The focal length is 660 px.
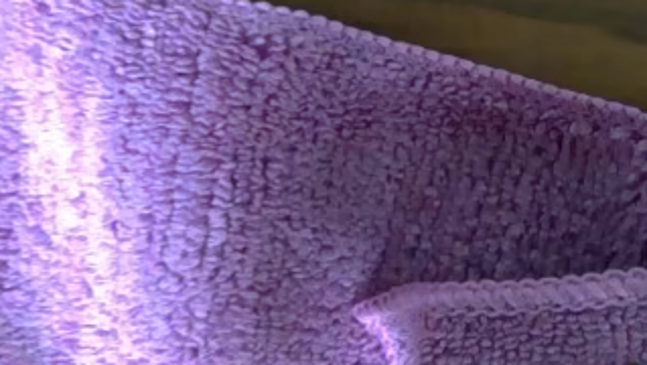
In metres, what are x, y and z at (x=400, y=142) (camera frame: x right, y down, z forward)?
(0.013, -0.007, 0.109)

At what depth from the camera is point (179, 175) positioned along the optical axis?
11.3 cm

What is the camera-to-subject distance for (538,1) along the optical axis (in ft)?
0.352

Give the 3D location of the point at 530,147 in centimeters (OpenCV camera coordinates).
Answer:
(3.5, -0.6, 10.6)

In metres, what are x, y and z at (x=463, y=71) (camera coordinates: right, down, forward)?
(0.023, -0.018, 0.105)

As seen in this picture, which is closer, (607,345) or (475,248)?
(607,345)

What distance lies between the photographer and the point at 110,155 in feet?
0.372

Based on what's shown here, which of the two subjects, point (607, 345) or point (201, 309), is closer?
point (607, 345)

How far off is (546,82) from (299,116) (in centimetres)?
4.3

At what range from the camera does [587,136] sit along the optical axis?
10.5cm

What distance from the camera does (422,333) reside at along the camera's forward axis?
0.317 ft

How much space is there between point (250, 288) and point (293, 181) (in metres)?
0.020

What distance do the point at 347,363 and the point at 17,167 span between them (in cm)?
6.4

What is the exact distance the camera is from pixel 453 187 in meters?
0.110

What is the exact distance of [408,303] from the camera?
0.101 meters

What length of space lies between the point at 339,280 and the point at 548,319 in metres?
0.038

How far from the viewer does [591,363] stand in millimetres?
90

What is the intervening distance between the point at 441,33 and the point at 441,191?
2.7cm

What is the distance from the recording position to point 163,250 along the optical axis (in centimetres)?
11.6
